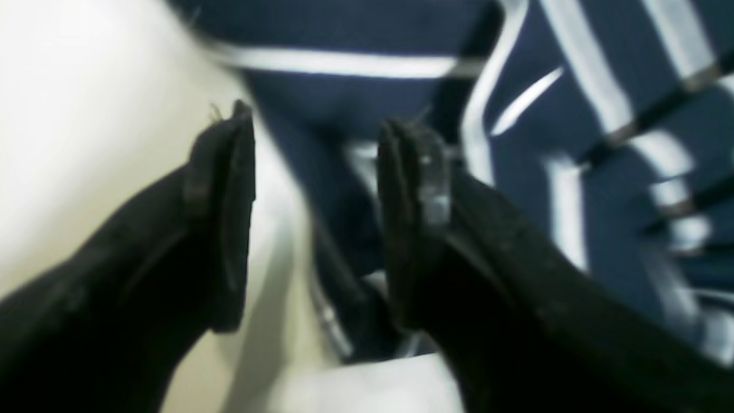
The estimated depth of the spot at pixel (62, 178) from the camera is 167mm.
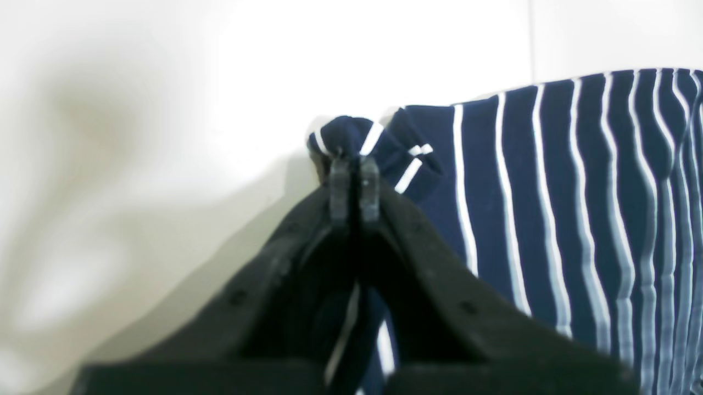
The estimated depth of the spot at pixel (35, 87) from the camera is 101mm.
